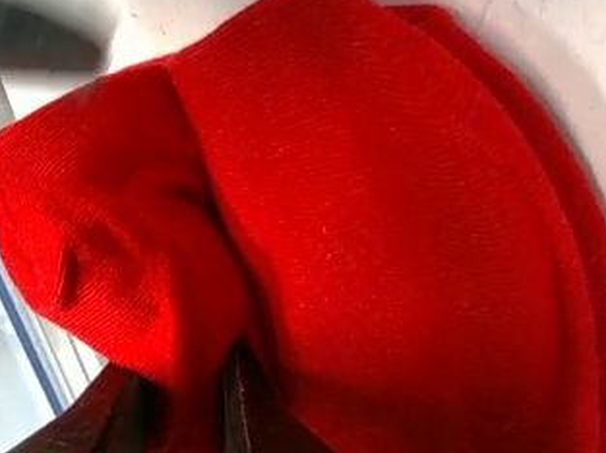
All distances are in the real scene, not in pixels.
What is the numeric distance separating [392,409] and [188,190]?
0.05m

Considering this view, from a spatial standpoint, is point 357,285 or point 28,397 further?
point 28,397

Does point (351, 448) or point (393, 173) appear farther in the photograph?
point (351, 448)

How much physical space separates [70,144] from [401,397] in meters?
0.06

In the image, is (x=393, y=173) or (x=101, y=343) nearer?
(x=393, y=173)

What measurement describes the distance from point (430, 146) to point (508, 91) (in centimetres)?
1.0

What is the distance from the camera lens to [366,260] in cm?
10.2

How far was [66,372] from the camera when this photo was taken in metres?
0.28

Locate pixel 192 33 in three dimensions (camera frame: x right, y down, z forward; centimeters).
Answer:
(-1.8, -3.1, 12.5)

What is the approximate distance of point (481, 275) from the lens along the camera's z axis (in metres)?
0.09

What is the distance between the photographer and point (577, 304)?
86 millimetres

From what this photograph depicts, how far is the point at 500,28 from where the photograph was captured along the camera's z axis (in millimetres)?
83

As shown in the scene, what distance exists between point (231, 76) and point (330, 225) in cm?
2.5

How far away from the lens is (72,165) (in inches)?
4.57

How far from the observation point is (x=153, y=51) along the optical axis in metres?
0.14

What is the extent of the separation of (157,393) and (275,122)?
0.05 meters

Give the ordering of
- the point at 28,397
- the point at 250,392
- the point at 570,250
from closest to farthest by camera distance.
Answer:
the point at 570,250 → the point at 250,392 → the point at 28,397

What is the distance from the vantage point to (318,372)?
117 millimetres

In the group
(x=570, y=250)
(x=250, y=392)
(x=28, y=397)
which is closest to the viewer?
(x=570, y=250)

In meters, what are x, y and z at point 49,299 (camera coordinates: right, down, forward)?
(-0.041, 0.012, 0.119)

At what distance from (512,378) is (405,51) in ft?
0.13

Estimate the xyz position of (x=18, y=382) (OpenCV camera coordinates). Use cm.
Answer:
(-14.5, 7.9, 37.1)

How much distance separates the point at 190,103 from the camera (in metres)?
0.11
